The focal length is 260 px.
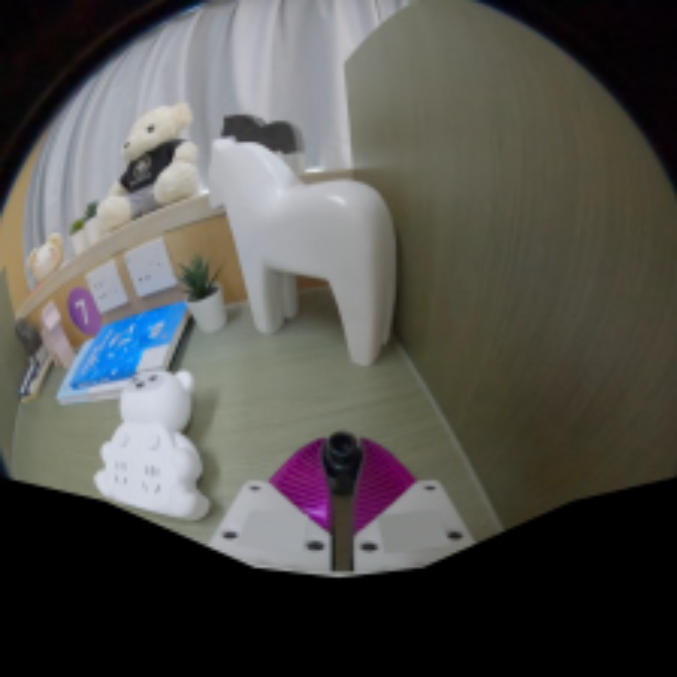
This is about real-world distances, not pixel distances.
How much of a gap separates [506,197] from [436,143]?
0.075m

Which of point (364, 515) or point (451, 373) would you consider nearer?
point (364, 515)

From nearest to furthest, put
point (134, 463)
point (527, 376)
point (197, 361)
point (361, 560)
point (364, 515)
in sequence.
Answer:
1. point (361, 560)
2. point (364, 515)
3. point (527, 376)
4. point (134, 463)
5. point (197, 361)

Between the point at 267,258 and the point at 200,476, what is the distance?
22.7cm

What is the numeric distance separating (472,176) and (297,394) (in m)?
0.245

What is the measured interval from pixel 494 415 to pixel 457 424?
0.188ft

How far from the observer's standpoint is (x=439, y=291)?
19.6cm

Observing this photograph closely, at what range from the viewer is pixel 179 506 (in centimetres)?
13.9

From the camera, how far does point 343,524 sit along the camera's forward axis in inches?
6.19

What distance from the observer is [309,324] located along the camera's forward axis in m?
0.362

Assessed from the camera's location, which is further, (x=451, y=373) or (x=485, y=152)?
(x=451, y=373)

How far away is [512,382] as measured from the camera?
0.128 metres

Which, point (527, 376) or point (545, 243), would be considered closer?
point (545, 243)

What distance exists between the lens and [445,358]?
208 millimetres

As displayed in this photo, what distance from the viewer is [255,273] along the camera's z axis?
0.288m

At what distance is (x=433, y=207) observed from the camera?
0.562 feet

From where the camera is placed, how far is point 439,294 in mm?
198

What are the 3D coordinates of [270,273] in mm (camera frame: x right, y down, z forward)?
(-78, -73, 290)

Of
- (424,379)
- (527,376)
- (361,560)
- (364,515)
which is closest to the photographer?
(361,560)

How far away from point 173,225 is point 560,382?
18.29 inches

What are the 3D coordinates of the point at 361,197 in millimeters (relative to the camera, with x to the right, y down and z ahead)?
(19, -117, 200)

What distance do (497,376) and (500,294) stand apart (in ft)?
0.167

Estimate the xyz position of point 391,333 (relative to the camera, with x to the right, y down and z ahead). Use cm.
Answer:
(6.6, -0.5, 33.1)
